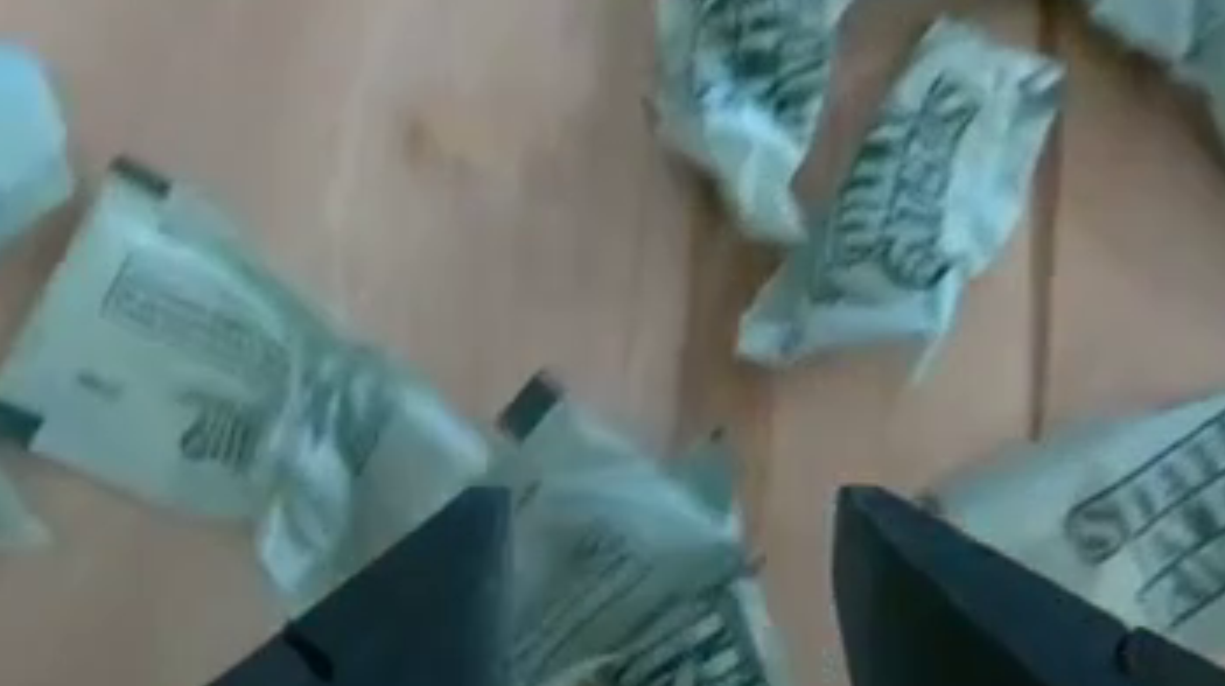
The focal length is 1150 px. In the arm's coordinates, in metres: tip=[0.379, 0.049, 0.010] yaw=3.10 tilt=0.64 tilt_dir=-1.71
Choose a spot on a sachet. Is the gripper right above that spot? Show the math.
Sachet: pixel (652, 603)
Where the gripper would land: (682, 559)
Gap right in the picture ≈ -0.003 m
Gap up in the picture ≈ -0.004 m
Picture right, in the arm's axes = (cos(yaw), sin(yaw)) = (cos(3.10), sin(3.10)) = (-0.999, 0.042)
Picture up, in the arm's axes = (-sin(yaw), cos(yaw)) = (-0.042, -0.999)
Move = gap right × picture right + gap up × picture up = -0.003 × (-0.999, 0.042) + (-0.004) × (-0.042, -0.999) = (0.003, 0.004) m
Target = tip + move = (0.379, 0.049) + (0.003, 0.004) = (0.382, 0.053) m
Length of the move = √(0.003² + 0.004²) = 0.005 m
Lined up (within 0.02 m)? 0.005 < 0.02, so yes
